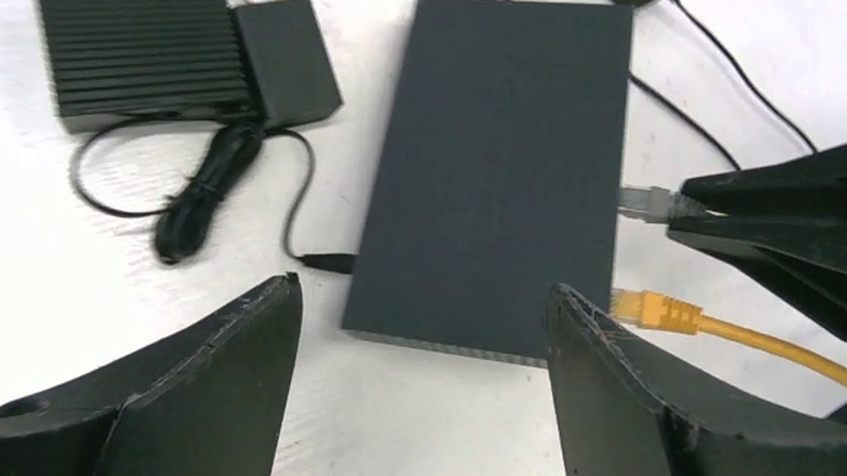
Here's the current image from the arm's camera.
* **measured fingertip distance to the black box @ (488, 227):** 10.3 cm
